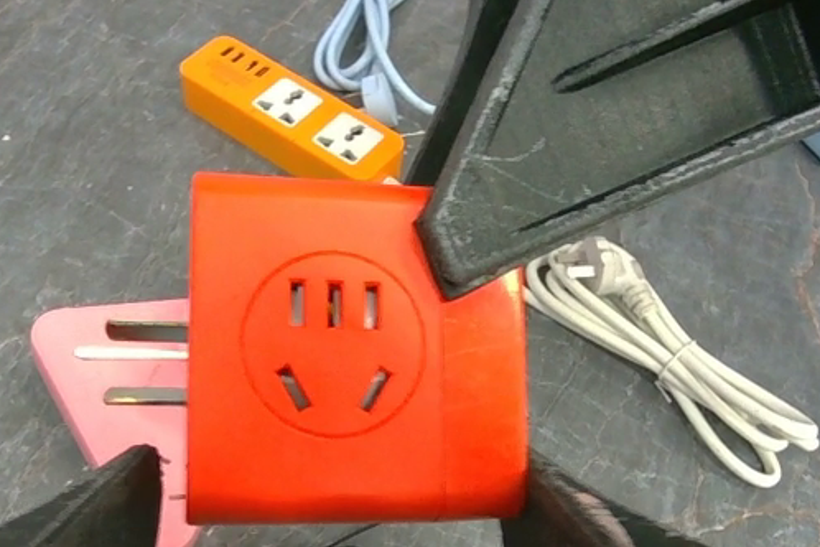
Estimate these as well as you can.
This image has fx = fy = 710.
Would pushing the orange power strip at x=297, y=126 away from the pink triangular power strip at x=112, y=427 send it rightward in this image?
yes
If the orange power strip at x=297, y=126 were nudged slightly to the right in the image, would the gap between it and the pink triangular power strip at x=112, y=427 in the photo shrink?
no
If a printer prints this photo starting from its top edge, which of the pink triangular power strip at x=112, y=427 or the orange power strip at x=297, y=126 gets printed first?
the orange power strip
